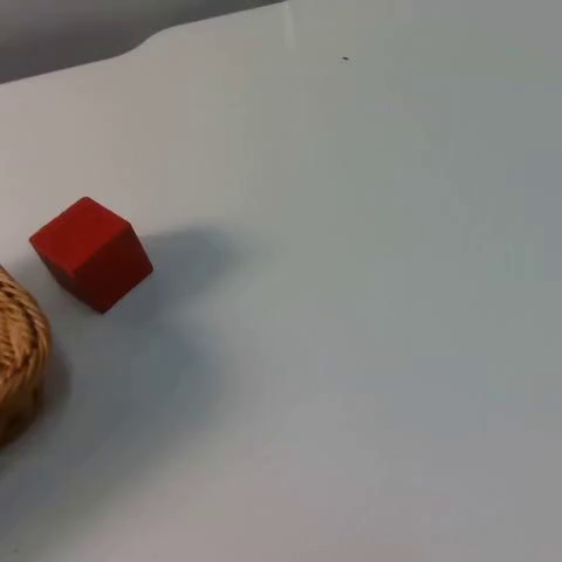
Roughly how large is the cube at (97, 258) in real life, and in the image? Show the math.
Actual size ≈ 6.8 cm
Edge pixels: (63, 212), (125, 295)
Apparent size = √((125 − 63)² + (295 − 212)²) = 104 px
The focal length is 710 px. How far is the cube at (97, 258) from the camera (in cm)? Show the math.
Depth = focal length × actual size / apparent size = 710 × 6.8 / 104 = 46.4 cm
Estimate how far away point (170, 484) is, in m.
0.417
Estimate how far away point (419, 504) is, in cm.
39.6
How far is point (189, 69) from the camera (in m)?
0.658
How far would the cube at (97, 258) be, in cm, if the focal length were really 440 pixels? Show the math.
Depth = focal length × actual size / apparent size = 440 × 6.8 / 104 = 28.8 cm
